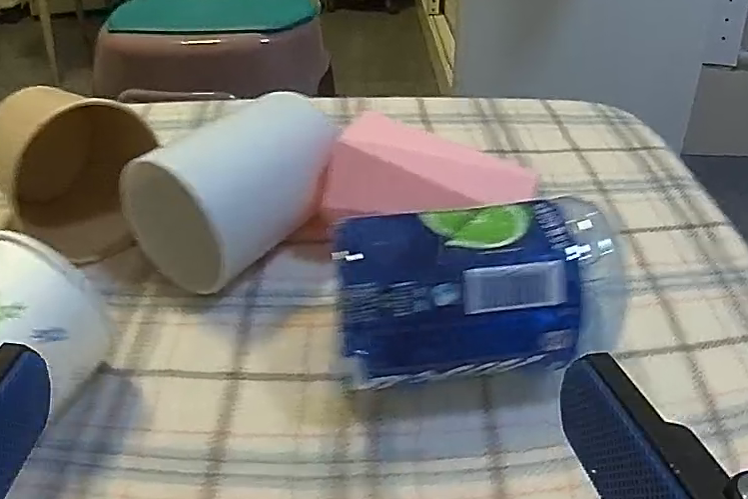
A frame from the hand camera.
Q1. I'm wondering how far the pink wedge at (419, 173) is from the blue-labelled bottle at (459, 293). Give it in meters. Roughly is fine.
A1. 0.09 meters

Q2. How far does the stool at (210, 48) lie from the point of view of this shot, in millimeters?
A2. 767 millimeters

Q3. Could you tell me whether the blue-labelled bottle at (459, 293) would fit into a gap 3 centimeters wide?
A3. no

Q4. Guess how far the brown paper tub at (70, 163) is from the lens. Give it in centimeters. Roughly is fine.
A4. 34 centimeters

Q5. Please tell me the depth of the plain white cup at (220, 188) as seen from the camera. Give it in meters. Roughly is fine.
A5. 0.26 meters

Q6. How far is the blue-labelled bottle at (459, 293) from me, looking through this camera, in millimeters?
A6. 204 millimeters

